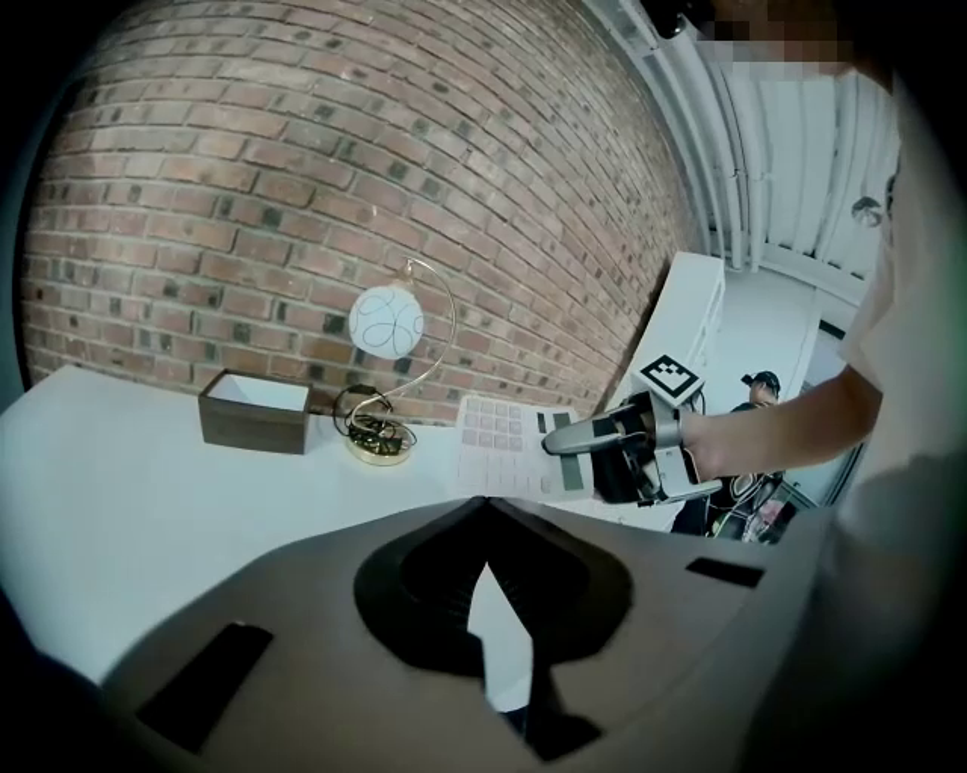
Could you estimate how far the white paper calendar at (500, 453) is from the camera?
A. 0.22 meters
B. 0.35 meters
A
